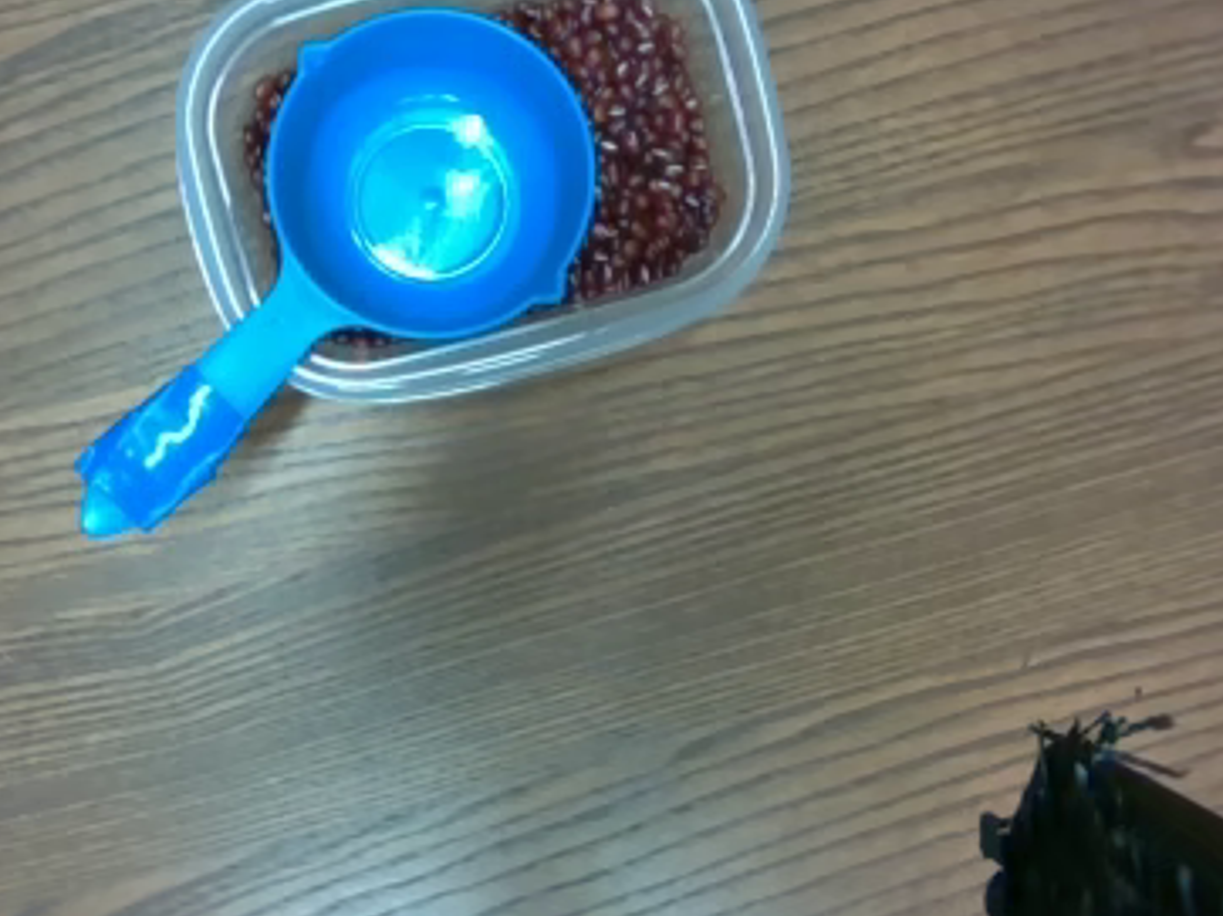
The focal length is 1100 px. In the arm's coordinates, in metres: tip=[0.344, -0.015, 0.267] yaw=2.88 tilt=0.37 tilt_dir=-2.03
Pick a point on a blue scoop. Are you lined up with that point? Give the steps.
Blue scoop: pixel (427, 150)
Going straight down, the gripper lands at: (432, 452)
Error right in the image ≈ -0.002 m
Error up in the image ≈ 0.093 m
Image right, in the arm's axes = (cos(yaw), sin(yaw)) = (cos(2.88), sin(2.88)) = (-0.966, 0.259)
Image up, in the arm's axes = (-sin(yaw), cos(yaw)) = (-0.259, -0.966)
Move = error right * image right + error up * image up = -0.002 * (-0.966, 0.259) + 0.093 * (-0.259, -0.966) = (-0.022, -0.090) m
Goal = tip + move = (0.344, -0.015) + (-0.022, -0.090) = (0.322, -0.105) m
Distance to move = sqrt((-0.022)^2 + (-0.090)^2) = 0.093 m
Lined up (within 0.02 m)? 0.093 >= 0.02, so no
